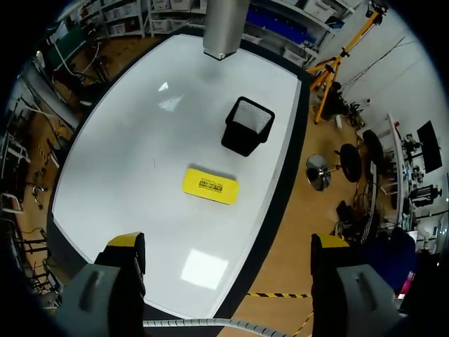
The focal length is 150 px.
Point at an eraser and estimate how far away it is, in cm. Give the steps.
Position in the image: (210, 185)
Endpoints: (184, 179), (237, 194)
Apparent size = √((237 - 184)² + (194 - 179)²) = 55 px
Real size ≈ 10.9 cm
Distance from the camera = focal length · real size / apparent size = 150 · 10.9 / 55 = 29.7 cm
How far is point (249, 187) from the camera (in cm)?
32.7
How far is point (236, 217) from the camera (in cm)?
30.8
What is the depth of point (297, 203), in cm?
119.9
